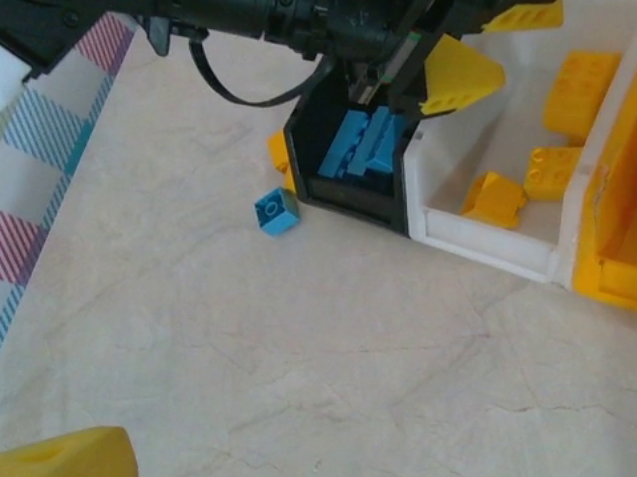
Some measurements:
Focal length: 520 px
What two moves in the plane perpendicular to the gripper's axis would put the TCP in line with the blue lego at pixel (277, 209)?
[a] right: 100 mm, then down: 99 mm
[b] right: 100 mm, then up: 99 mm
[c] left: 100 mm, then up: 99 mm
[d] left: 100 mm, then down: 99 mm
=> d
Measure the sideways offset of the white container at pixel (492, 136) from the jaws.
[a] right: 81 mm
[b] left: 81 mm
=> a
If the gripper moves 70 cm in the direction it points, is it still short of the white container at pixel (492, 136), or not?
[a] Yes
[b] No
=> b
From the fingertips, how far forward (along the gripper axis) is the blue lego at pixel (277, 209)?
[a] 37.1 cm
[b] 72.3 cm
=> a
